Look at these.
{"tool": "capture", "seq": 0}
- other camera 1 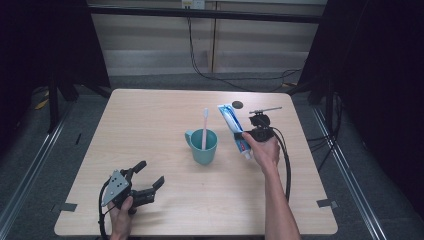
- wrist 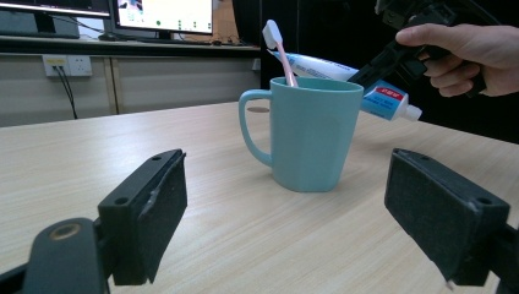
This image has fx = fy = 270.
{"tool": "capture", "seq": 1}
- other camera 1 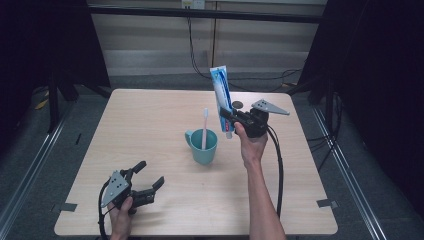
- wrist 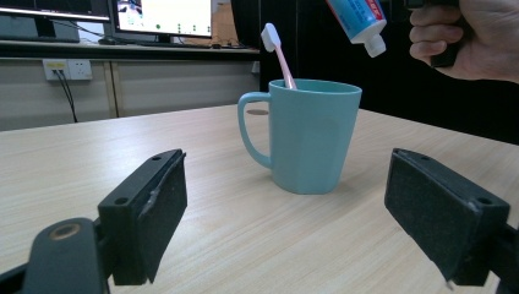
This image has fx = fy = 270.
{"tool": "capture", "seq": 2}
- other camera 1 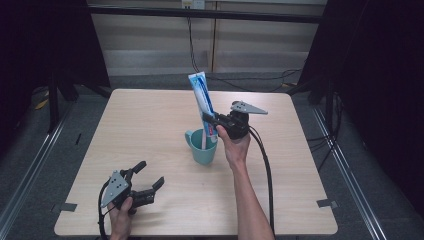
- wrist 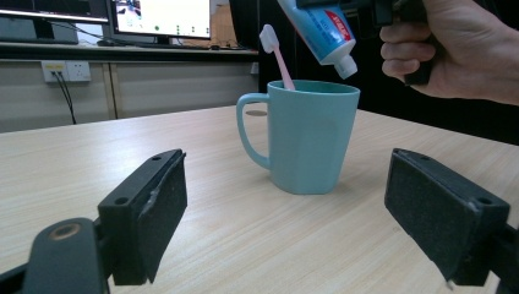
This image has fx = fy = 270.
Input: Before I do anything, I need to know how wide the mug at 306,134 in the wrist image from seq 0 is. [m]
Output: I'd estimate 0.104 meters.
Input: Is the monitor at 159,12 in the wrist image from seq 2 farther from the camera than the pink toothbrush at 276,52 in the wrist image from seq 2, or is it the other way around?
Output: the monitor
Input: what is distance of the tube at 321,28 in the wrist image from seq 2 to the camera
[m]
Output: Its depth is about 0.238 meters.
